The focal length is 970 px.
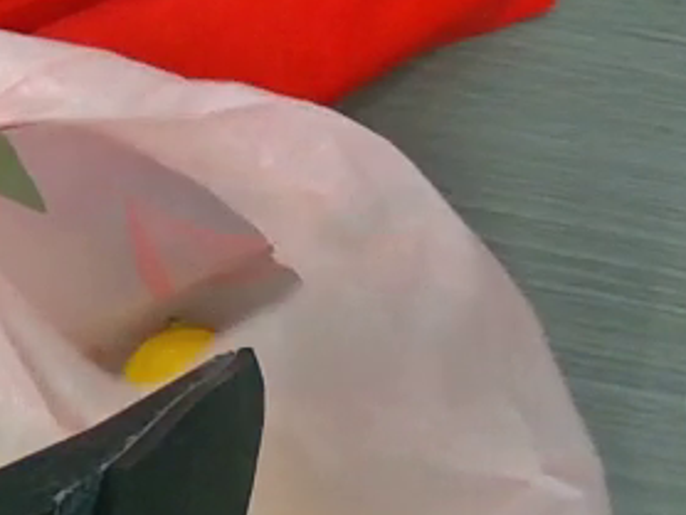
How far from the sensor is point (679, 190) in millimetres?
357

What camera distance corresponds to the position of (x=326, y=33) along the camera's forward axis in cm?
32.7

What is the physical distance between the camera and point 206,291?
271mm

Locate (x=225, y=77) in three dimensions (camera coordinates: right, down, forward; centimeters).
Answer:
(-3.7, -5.8, 32.2)

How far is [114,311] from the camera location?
10.33 inches

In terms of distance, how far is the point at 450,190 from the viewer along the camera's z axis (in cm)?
36.7

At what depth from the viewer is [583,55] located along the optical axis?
0.375 meters

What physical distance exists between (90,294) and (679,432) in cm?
20.8

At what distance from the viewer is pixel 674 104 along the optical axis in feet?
1.199

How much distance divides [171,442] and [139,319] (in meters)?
0.157

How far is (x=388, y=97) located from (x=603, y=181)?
0.293ft

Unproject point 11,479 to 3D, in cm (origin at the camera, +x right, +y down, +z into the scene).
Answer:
(-3.2, 2.2, 10.1)

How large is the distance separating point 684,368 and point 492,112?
12.3 cm

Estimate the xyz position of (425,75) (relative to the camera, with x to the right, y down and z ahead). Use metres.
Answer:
(0.033, -0.071, 0.380)

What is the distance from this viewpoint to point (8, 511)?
0.091 meters

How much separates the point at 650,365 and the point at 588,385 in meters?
0.024

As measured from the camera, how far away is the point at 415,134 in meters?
0.374
